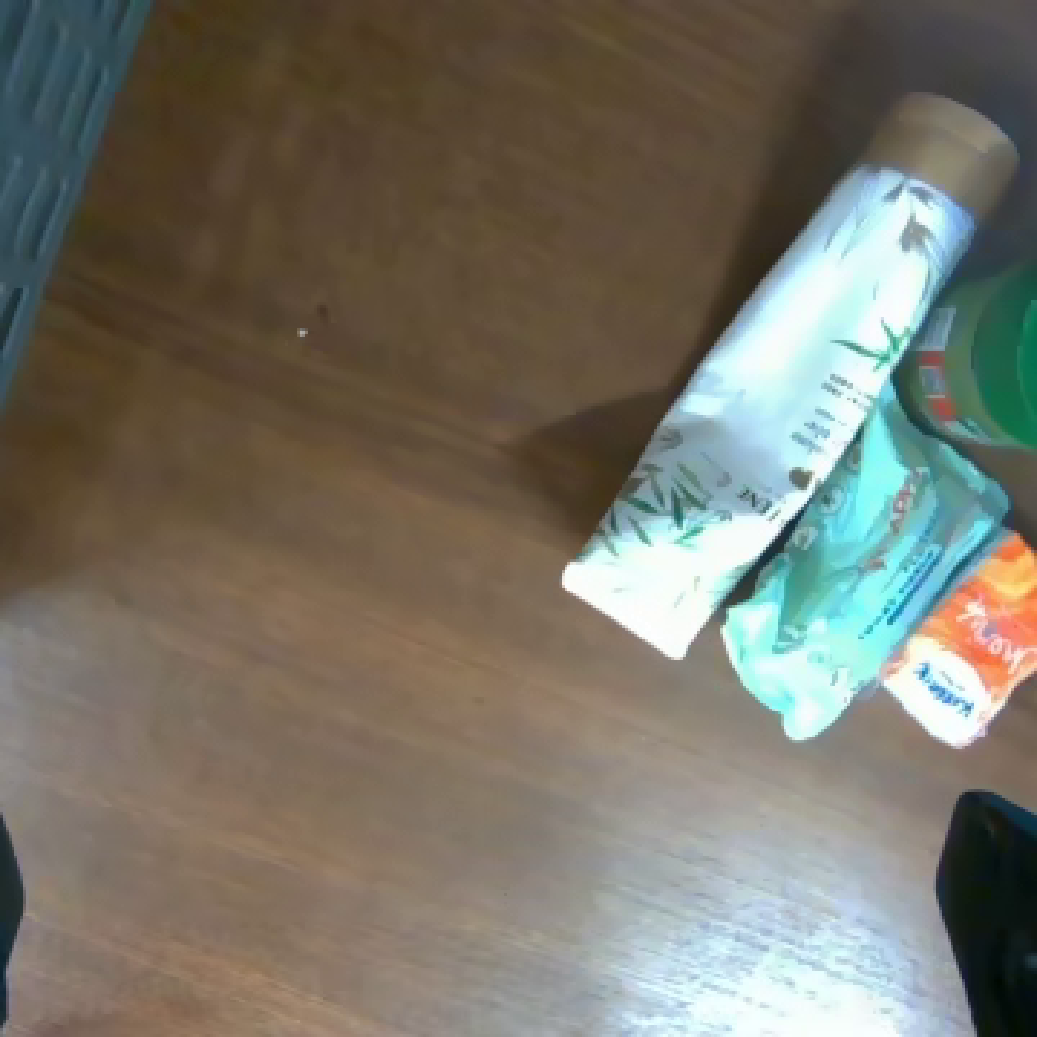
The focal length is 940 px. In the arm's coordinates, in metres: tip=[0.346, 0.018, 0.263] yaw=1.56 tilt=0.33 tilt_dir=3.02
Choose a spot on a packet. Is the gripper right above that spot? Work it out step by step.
Packet: at (1012, 614)
Spot straight below the gripper: (458, 518)
Offset right in the picture ≈ 0.208 m
Offset up in the picture ≈ -0.033 m
Picture right, in the arm's axes = (cos(yaw), sin(yaw)) = (cos(1.56), sin(1.56)) = (0.011, 1.000)
Picture up, in the arm's axes = (-sin(yaw), cos(yaw)) = (-1.000, 0.011)
Move = offset right × picture right + offset up × picture up = 0.208 × (0.011, 1.000) + (-0.033) × (-1.000, 0.011) = (0.035, 0.208) m
Goal = tip + move = (0.346, 0.018) + (0.035, 0.208) = (0.381, 0.226) m
Length of the move = √(0.035² + 0.208²) = 0.211 m
Lined up (within 0.02 m)? 0.211 ≥ 0.02, so no
